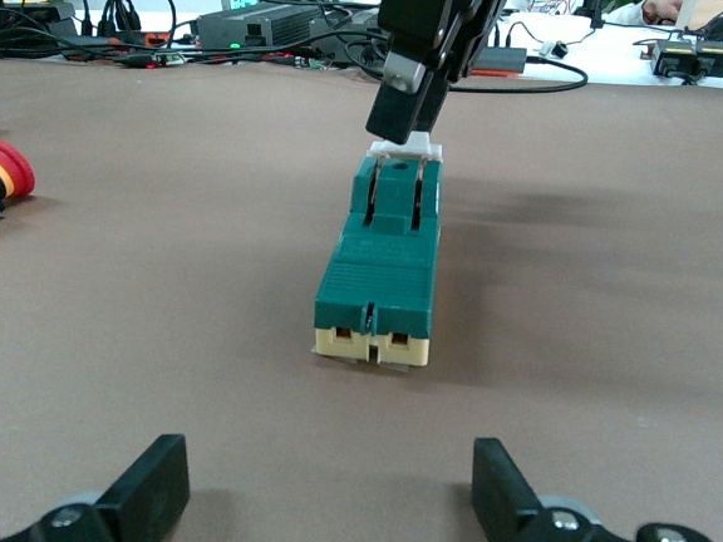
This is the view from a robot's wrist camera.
How far away does the spot at pixel 122,38 sit from the point where this was shot?
[a] 117.6 cm
[b] 182.6 cm
[c] 48.7 cm
[d] 75.7 cm
Answer: [d]
What depth does the camera see the spot at pixel 716,541 at?
[a] 12.9 cm
[b] 7.4 cm
Answer: [a]
If you measured from the camera, would the spot at pixel 225,175 or the spot at pixel 235,290 be closer?
[a] the spot at pixel 225,175
[b] the spot at pixel 235,290
Answer: [b]
Is the spot at pixel 225,72 set back farther from the camera than the spot at pixel 692,190?
[a] Yes
[b] No
Answer: [a]
Taking depth into account, what's the distance between the spot at pixel 235,290 and the spot at pixel 692,190?
[a] 14.6 cm
[b] 30.8 cm
[c] 64.9 cm
Answer: [b]
